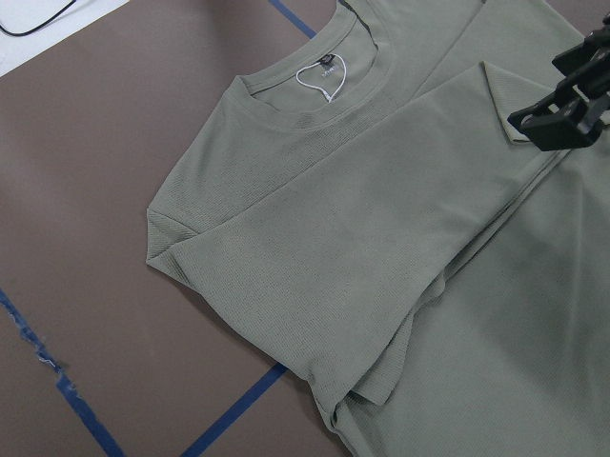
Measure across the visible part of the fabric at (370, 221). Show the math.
Real span ≈ 33.0 cm
Edge pixels: (150, 203), (502, 232)
Span in pixels = √((502 - 150)² + (232 - 203)²) = 353 px
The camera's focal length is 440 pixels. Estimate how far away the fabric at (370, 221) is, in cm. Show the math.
Depth = focal length × real span / span in pixels = 440 × 33.0 / 353 = 41.1 cm
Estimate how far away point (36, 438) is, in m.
0.34
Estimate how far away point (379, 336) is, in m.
0.37
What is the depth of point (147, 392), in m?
0.35
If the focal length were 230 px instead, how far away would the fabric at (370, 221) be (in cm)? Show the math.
Depth = focal length × real span / span in pixels = 230 × 33.0 / 353 = 21.5 cm
